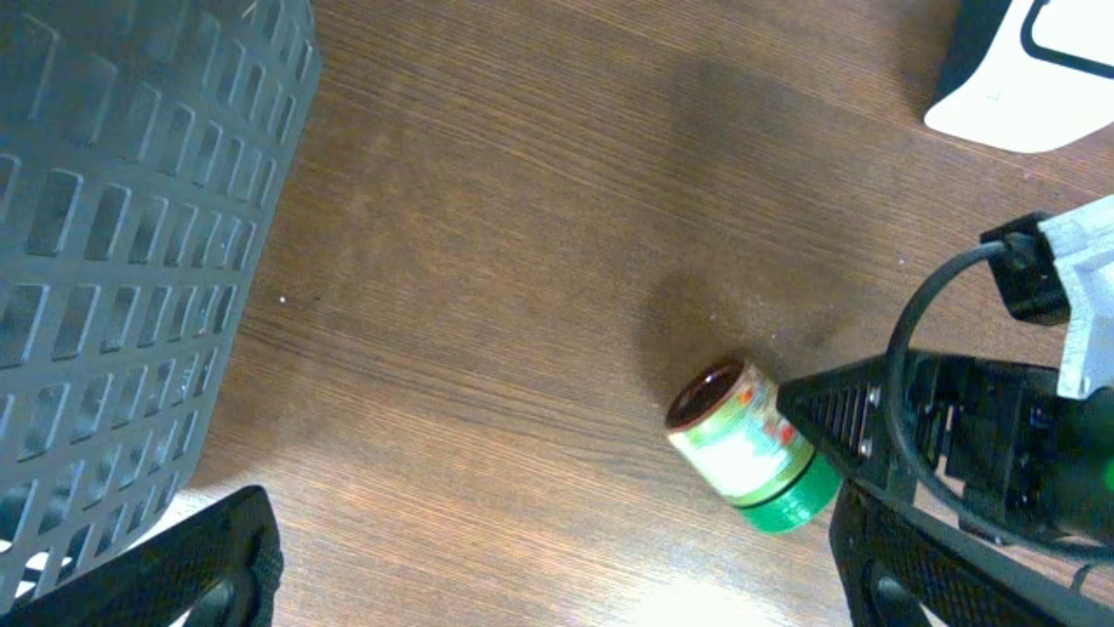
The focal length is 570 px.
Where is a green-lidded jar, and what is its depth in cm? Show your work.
Location: (733, 436)
Edge pixels: (691, 382), (821, 511)
Apparent span = sqrt((821 - 691)**2 + (511 - 382)**2) = 183 px
Actual span ~ 10.1 cm
Depth = focal length * actual span / apparent span = 570 * 10.1 / 183 = 31.5 cm
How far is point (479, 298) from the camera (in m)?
0.364
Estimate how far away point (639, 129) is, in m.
0.367
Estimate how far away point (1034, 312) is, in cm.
22.6
